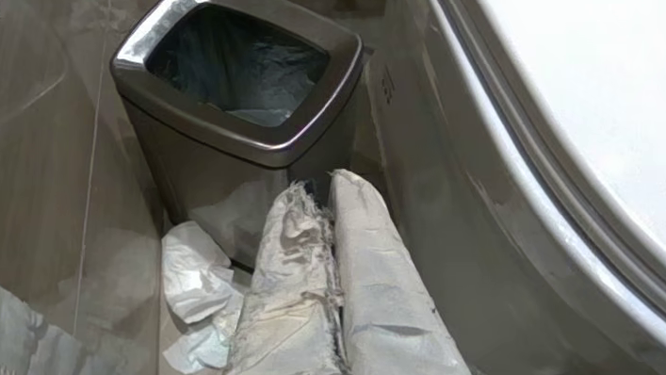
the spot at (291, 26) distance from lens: 0.626 m.
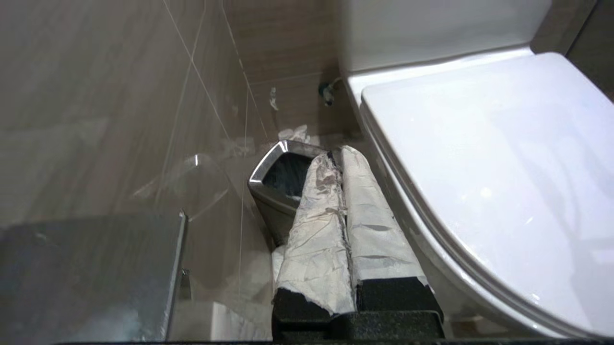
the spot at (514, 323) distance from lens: 0.377 m.
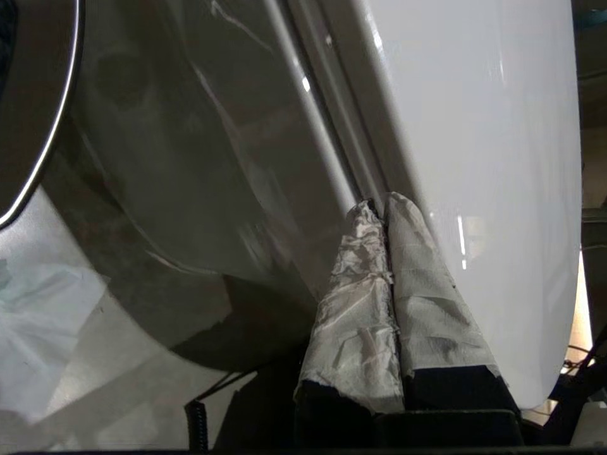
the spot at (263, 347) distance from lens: 0.673 m.
